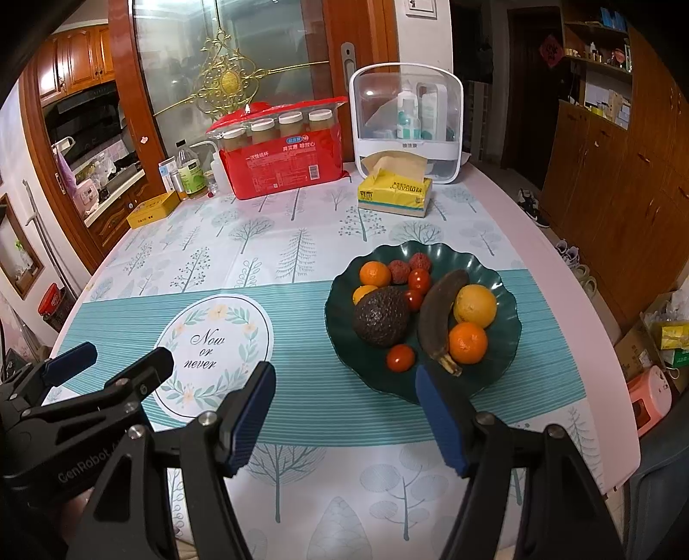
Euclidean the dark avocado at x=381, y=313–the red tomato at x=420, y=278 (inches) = 4
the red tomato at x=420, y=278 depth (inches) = 13
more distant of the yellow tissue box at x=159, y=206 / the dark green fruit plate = yellow tissue box
